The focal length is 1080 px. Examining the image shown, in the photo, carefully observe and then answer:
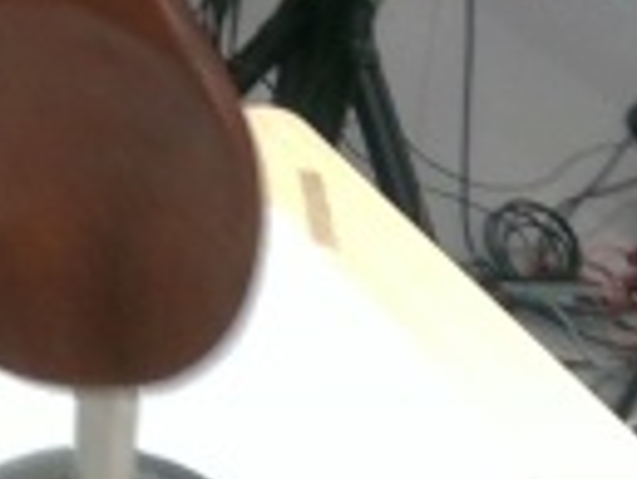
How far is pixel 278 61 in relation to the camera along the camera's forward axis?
1362 mm

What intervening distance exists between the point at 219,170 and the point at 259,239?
1.8 cm

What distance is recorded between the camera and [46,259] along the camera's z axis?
18.2 centimetres

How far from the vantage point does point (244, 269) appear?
0.188m

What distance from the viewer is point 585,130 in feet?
6.281

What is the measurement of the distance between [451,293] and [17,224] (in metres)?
0.405

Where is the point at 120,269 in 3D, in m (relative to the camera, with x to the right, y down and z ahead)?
(-0.034, 0.005, 0.184)

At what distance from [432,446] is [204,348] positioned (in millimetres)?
280

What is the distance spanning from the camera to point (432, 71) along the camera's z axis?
1988 mm

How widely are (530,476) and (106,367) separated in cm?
29.8

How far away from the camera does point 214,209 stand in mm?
178

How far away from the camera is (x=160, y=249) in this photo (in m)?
0.182

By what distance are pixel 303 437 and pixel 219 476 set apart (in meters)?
0.043

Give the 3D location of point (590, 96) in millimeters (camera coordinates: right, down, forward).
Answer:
(463, -254, 2011)

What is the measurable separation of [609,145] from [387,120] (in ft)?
2.180

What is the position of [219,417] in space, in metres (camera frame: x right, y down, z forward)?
(-0.042, 0.074, 0.452)

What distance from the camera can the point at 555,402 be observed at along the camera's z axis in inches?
20.47

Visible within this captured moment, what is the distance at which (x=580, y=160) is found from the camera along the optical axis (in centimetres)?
184.3
